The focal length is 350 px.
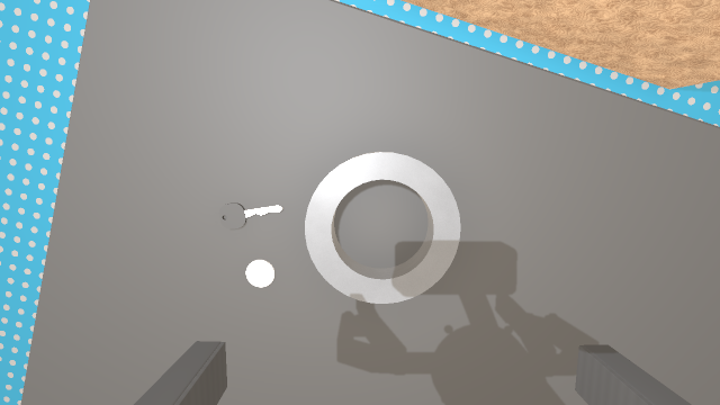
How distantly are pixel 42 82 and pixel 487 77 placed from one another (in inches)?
54.43

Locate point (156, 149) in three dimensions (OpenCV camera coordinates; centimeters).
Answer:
(-16.0, -4.2, 27.8)

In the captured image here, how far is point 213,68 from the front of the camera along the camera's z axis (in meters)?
0.27

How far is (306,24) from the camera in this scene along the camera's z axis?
26.2 cm

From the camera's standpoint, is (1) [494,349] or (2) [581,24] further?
(2) [581,24]

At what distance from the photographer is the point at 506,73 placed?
265mm

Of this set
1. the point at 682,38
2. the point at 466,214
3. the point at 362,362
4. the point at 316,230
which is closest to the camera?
the point at 316,230

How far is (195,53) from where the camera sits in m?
0.27

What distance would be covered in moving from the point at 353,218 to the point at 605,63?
1.11 meters

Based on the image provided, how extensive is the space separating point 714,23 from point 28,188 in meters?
1.85

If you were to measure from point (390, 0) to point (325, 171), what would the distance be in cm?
95.3

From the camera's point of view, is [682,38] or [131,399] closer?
[131,399]

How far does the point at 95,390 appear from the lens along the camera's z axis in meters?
0.31

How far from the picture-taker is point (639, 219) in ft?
0.92

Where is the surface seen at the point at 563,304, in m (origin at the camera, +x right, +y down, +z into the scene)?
(0.169, 0.085, 0.294)

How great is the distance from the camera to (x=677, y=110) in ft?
3.52

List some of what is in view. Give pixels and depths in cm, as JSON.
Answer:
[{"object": "coin", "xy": [260, 272], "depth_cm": 29.1}, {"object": "key", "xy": [241, 214], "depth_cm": 28.2}]

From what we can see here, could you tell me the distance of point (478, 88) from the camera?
26.7 cm
